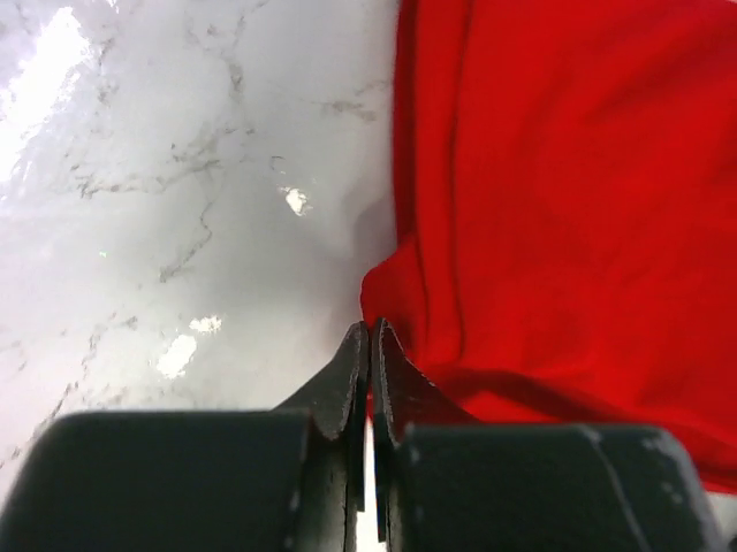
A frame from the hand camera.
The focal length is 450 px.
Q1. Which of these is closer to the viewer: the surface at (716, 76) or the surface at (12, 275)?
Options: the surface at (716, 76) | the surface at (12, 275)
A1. the surface at (12, 275)

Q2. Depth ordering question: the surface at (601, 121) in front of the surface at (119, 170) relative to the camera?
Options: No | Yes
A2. No

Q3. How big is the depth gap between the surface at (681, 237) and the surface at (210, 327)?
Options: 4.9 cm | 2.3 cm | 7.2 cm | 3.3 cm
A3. 3.3 cm

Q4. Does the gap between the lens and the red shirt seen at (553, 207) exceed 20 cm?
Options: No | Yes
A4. No

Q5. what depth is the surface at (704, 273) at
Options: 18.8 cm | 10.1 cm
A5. 18.8 cm

